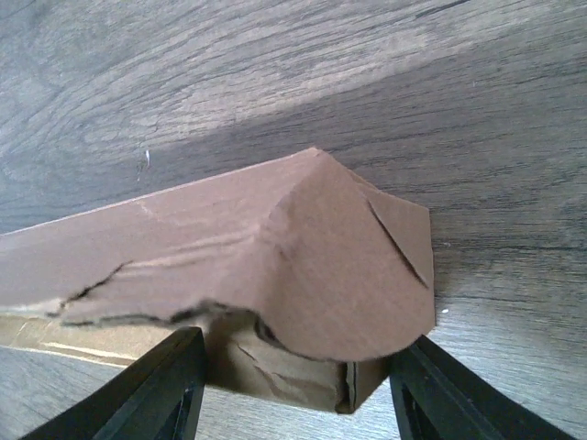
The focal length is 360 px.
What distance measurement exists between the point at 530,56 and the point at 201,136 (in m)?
0.17

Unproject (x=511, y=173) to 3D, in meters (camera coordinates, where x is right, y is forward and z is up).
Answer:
(0.085, 0.138, 0.018)

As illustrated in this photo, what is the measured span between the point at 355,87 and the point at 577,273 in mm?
119

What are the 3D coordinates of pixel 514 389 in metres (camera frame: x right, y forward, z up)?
(0.085, 0.136, -0.065)

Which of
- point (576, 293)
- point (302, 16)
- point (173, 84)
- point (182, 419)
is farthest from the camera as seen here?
point (173, 84)

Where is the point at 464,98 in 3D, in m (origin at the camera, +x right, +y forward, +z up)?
(0.072, 0.147, 0.050)

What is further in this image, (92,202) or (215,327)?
(92,202)

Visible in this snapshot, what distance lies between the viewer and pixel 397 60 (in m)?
0.16

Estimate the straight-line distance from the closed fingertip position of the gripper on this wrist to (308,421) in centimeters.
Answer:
11.0

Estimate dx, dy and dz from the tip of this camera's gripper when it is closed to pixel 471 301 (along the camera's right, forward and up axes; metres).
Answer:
(0.071, 0.049, 0.002)

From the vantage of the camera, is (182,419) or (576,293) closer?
(182,419)

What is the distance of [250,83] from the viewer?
0.21m

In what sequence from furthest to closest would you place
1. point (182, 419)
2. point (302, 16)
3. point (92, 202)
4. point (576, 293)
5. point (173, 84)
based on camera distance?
point (92, 202)
point (173, 84)
point (302, 16)
point (576, 293)
point (182, 419)

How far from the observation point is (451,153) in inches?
5.88

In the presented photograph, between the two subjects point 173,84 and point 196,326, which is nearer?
point 196,326

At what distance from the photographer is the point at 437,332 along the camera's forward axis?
150 millimetres

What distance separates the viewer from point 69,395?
11.79 inches

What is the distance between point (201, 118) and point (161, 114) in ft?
0.13

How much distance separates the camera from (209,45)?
0.734 ft

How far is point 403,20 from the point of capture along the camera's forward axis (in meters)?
0.16

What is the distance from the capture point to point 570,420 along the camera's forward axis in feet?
0.42

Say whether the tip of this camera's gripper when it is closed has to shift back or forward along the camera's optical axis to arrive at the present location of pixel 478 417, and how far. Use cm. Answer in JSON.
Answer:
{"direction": "back", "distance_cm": 3.8}

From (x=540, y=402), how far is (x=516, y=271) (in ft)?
0.16

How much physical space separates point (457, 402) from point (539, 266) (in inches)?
3.75

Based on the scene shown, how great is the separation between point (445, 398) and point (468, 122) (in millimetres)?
117

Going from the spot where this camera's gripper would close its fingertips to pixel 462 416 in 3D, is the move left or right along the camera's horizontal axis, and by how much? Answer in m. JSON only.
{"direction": "right", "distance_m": 0.028}

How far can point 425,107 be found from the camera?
0.15 meters
